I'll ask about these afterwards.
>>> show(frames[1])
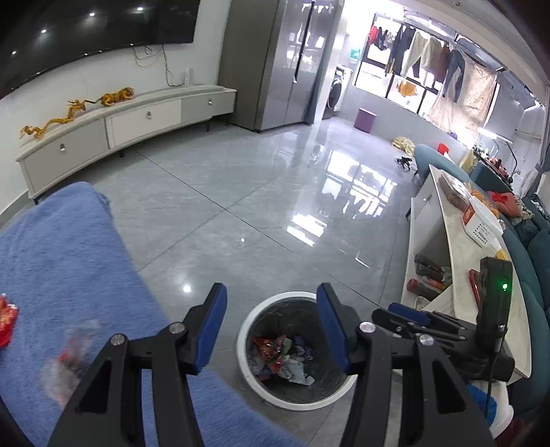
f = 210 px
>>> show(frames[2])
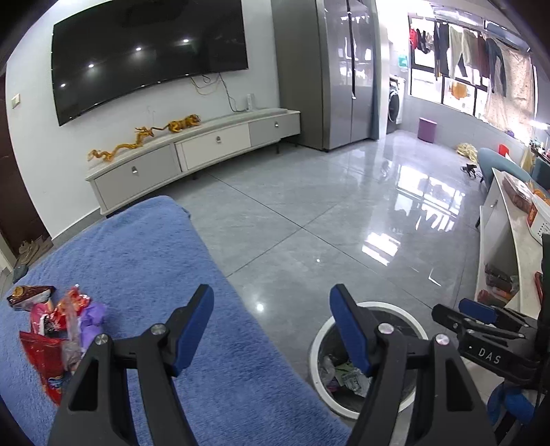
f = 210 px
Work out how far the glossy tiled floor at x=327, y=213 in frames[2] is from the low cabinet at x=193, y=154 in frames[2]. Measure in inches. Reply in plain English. The 3D distance between the glossy tiled floor at x=327, y=213 in frames[2] and the low cabinet at x=193, y=154 in frames[2] comes to 38.7 inches.
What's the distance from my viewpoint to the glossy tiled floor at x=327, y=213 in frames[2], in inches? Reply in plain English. The glossy tiled floor at x=327, y=213 in frames[2] sits 43.5 inches from the camera.
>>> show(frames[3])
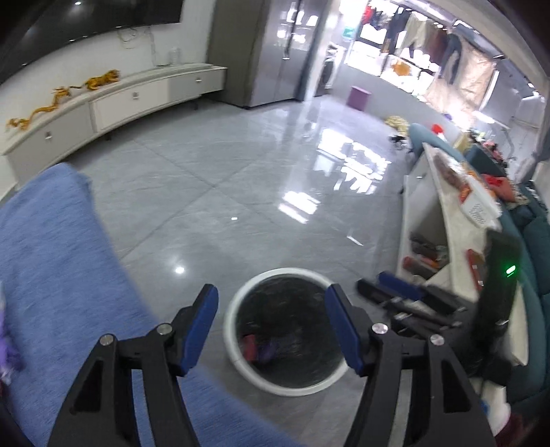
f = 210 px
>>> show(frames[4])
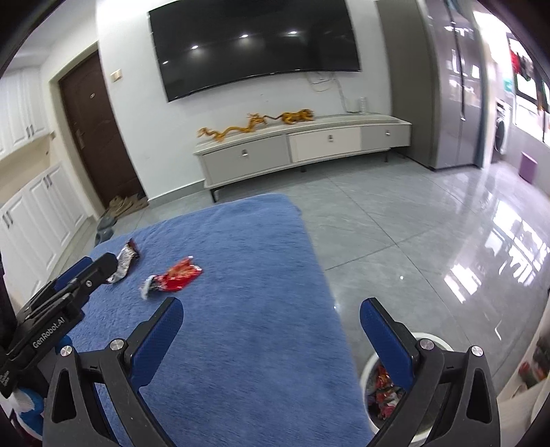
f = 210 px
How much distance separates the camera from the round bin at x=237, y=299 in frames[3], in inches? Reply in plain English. The camera is separated from the round bin at x=237, y=299 in frames[3] by 14.3 inches.
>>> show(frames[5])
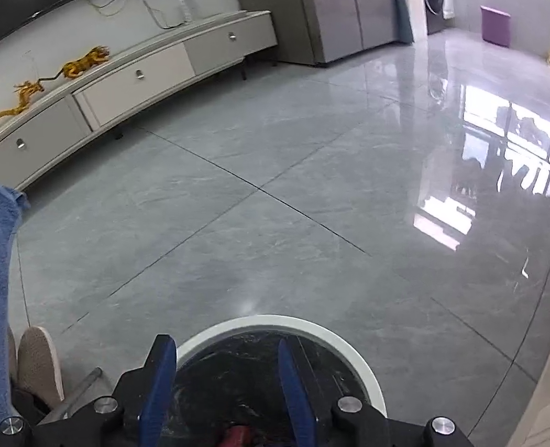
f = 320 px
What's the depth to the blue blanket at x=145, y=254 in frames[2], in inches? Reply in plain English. The camera's distance to the blue blanket at x=145, y=254 in frames[2] comes out to 9.9 inches.
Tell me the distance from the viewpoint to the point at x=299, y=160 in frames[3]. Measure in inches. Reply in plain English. In camera coordinates, the point at x=299, y=160 in frames[3] has a depth of 49.1 inches.
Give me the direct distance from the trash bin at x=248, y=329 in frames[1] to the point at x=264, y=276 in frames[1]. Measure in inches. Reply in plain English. The distance from the trash bin at x=248, y=329 in frames[1] to the point at x=264, y=276 in frames[1] is 16.1 inches.
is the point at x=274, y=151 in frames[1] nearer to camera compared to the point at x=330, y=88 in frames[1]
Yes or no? Yes
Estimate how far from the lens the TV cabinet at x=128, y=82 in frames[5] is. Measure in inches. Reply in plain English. The range from the camera to the TV cabinet at x=128, y=82 in frames[5] is 51.8 inches.
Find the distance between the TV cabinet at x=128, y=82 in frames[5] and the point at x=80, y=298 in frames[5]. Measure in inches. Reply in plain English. Measured point to point, the TV cabinet at x=128, y=82 in frames[5] and the point at x=80, y=298 in frames[5] are 41.8 inches apart.
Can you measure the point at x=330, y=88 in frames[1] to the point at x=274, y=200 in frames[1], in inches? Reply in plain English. In the real scene, the point at x=330, y=88 in frames[1] and the point at x=274, y=200 in frames[1] are separated by 86.7 inches, point to point.
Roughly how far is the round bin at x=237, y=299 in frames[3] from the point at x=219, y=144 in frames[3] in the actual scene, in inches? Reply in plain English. Straight-line distance, the round bin at x=237, y=299 in frames[3] to the point at x=219, y=144 in frames[3]: 42.9 inches.
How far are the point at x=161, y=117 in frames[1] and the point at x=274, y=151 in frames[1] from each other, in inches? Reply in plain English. The point at x=161, y=117 in frames[1] and the point at x=274, y=151 in frames[1] are 35.9 inches apart.
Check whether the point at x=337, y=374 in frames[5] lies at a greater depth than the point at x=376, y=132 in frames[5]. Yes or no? No
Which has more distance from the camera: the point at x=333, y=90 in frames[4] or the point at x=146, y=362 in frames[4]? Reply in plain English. Depth comparison of the point at x=146, y=362 in frames[4] and the point at x=333, y=90 in frames[4]: the farther is the point at x=333, y=90 in frames[4].
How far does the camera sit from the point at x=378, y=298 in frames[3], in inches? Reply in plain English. The range from the camera to the point at x=378, y=298 in frames[3] is 6.7 inches.
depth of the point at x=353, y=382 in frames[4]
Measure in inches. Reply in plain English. The camera's distance to the point at x=353, y=382 in frames[4] comes out to 6.5 inches.
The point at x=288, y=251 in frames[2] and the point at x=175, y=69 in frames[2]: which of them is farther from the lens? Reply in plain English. Between the point at x=288, y=251 in frames[2] and the point at x=175, y=69 in frames[2], the more distant from the lens is the point at x=175, y=69 in frames[2].
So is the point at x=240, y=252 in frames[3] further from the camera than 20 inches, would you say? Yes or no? Yes
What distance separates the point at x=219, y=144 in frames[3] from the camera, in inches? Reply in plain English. The image puts the point at x=219, y=144 in frames[3] at a depth of 46.9 inches.
